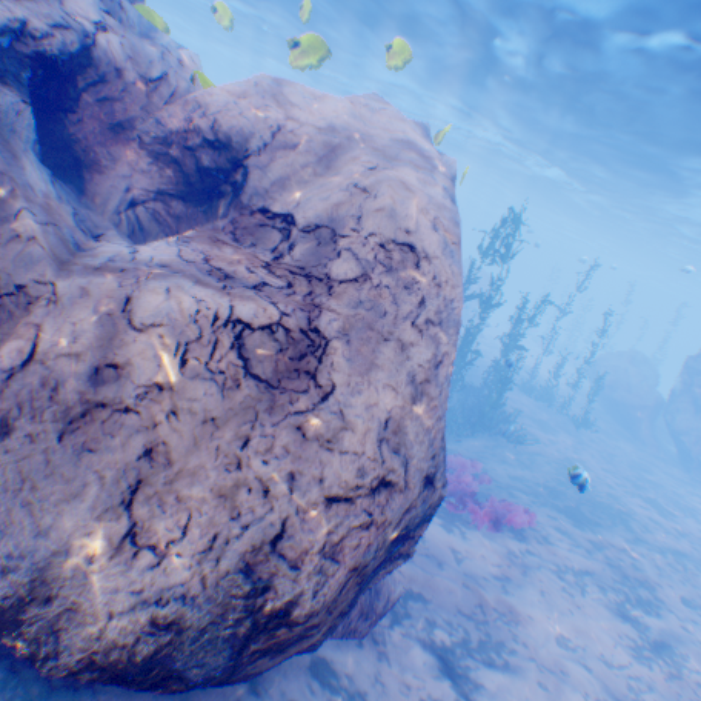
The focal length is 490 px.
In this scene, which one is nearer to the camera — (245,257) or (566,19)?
(245,257)

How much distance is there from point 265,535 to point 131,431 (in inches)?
51.7

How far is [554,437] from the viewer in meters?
20.3

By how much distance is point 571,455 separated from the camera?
62.5 feet

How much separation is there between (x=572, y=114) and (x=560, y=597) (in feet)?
64.6

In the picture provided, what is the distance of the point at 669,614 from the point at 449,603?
6161 mm

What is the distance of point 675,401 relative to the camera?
2445cm

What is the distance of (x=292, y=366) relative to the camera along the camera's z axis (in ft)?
15.1

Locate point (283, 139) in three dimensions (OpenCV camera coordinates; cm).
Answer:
(-80, -256, 573)

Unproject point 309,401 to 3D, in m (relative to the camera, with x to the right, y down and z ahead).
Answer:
(-0.35, 0.43, 4.42)

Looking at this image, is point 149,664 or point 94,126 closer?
point 149,664

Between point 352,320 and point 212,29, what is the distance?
138 feet

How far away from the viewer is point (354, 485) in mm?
4350

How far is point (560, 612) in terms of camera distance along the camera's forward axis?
31.2ft

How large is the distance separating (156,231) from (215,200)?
86 cm

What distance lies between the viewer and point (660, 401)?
26.2 m

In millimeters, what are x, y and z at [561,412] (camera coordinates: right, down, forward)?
(10503, 2978, 24269)

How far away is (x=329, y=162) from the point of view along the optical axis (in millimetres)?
5724

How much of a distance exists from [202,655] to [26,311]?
123 inches

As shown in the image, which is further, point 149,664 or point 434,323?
point 434,323

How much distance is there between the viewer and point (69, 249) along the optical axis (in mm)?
4665

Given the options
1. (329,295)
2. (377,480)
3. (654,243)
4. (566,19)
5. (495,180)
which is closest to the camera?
(377,480)

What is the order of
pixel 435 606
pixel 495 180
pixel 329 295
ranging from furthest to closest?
pixel 495 180, pixel 435 606, pixel 329 295
